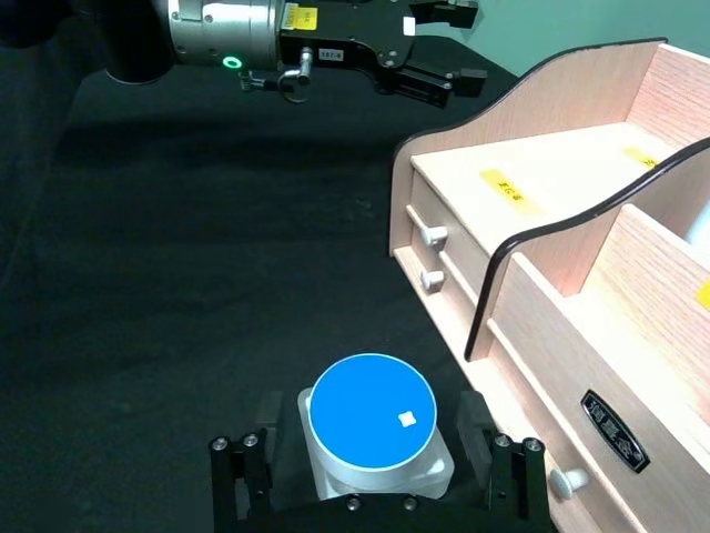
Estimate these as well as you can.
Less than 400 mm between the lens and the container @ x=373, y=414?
yes
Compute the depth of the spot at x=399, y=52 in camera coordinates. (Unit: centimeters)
30.1 cm
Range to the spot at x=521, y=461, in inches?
5.2 in
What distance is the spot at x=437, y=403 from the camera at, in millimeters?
242 mm
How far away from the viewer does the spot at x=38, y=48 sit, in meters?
0.684 m
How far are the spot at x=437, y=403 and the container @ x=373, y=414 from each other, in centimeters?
7.7 cm
